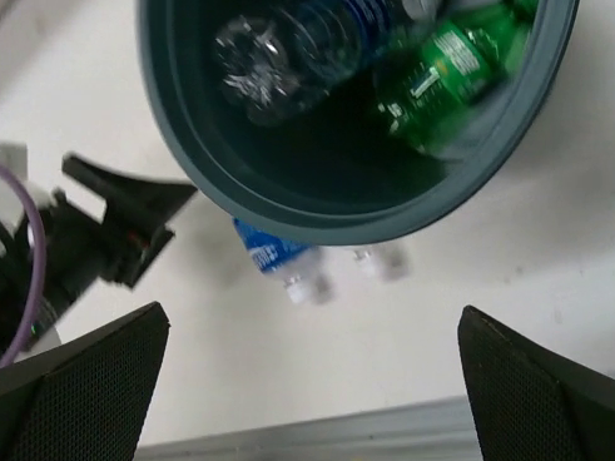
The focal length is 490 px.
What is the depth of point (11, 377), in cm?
9.0
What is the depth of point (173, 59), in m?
0.28
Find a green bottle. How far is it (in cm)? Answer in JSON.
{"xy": [477, 46], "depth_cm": 37.9}
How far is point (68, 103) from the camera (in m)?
0.70
